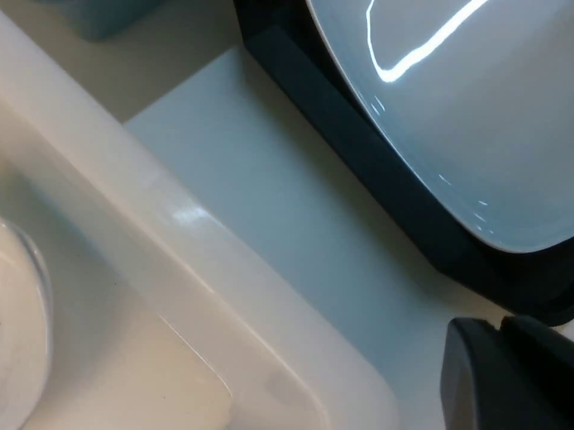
the spot at (481, 65) or the spot at (48, 278) nearer to camera -> the spot at (48, 278)
Okay, the spot at (452, 346) versus the spot at (174, 183): which one's closer to the camera? -> the spot at (452, 346)
How far off is the spot at (174, 183) from the spot at (107, 22)? -> 210 mm
Is the spot at (107, 22) at a shallower depth than the spot at (67, 150)? Return a boolean. -> false
